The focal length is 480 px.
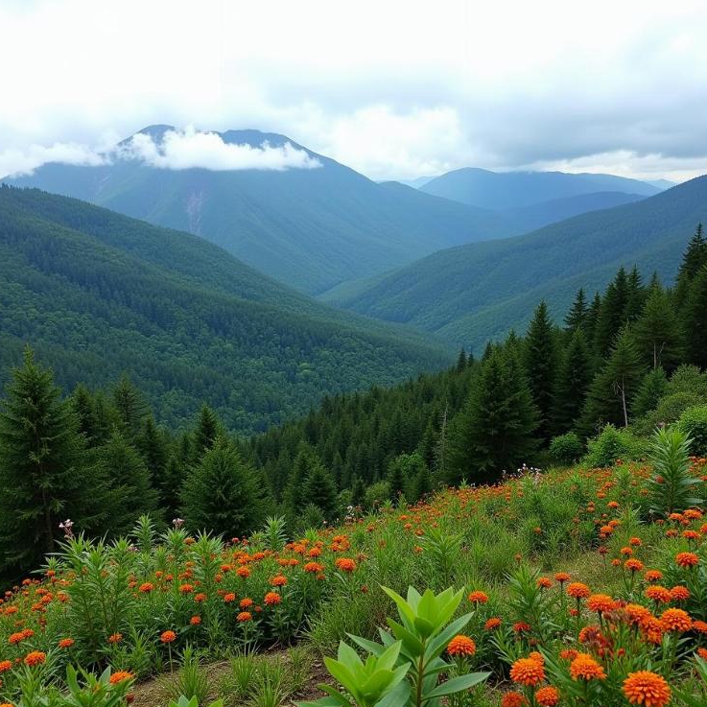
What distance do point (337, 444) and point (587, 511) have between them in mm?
63821

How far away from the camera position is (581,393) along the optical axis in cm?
3240

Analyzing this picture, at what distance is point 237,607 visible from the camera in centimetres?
413

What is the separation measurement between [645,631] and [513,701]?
654 millimetres

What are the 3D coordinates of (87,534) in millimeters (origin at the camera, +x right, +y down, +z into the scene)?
(-9577, 6557, 17248)

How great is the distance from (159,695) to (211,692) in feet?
1.41

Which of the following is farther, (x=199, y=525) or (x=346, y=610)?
(x=199, y=525)

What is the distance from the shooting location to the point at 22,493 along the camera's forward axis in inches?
609

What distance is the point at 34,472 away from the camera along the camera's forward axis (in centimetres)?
1584

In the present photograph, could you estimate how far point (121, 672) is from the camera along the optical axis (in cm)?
243

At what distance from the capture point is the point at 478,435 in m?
25.4

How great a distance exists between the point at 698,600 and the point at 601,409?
28.1 m

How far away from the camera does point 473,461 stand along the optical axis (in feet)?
82.6

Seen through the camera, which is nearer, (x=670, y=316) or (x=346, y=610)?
(x=346, y=610)

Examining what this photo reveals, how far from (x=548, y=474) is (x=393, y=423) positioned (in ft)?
172

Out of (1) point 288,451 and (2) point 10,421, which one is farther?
(1) point 288,451

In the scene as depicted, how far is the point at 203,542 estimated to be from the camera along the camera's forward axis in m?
4.43

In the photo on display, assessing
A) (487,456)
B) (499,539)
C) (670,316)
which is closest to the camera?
(499,539)

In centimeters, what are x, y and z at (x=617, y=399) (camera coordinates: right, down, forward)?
(1557, 275, 2802)

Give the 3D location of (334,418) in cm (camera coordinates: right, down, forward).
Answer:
(-319, 1100, 7969)

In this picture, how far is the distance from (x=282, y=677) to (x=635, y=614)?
2.36 m

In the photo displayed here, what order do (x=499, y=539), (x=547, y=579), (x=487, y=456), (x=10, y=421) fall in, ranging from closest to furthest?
(x=547, y=579), (x=499, y=539), (x=10, y=421), (x=487, y=456)

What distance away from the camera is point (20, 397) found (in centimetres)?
1592
